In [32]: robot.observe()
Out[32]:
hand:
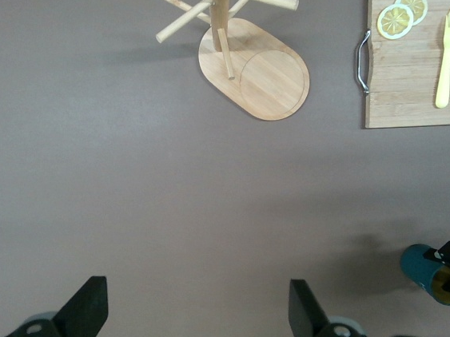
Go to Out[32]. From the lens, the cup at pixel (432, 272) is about 54.2 cm away.
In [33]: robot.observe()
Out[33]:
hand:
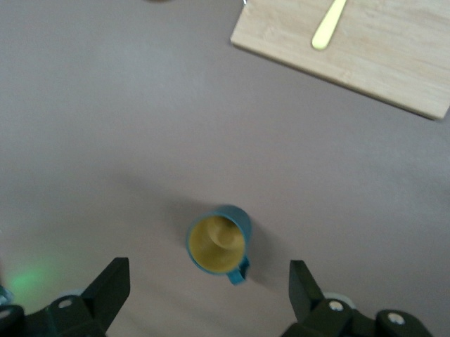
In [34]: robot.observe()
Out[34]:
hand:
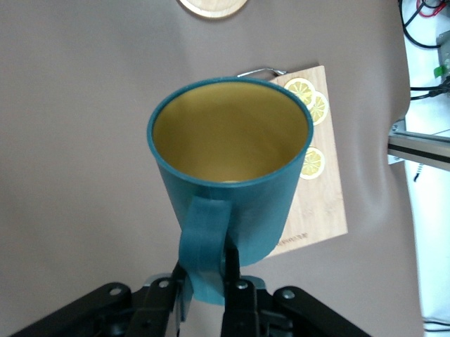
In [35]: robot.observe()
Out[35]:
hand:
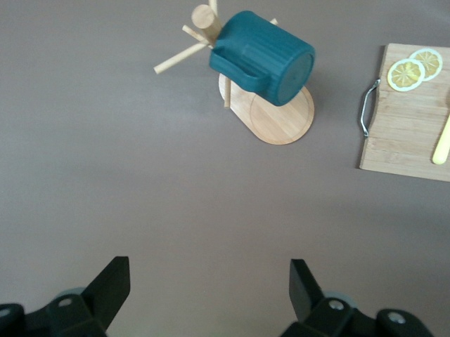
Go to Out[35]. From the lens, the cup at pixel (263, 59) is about 29.0 cm away.
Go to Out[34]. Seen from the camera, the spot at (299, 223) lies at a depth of 53.5 cm.
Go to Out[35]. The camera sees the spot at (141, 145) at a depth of 63.3 cm.
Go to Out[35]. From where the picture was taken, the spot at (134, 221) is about 66.7 cm away.
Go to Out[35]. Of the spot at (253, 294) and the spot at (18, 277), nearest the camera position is the spot at (253, 294).
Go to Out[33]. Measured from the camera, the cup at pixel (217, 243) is 42.8 cm away.
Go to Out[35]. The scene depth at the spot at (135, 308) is 70.6 cm.
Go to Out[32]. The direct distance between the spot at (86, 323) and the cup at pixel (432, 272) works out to 60.5 cm.
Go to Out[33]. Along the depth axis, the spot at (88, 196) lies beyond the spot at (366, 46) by 11.3 cm.
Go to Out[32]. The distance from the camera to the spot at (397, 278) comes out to 63.9 cm.
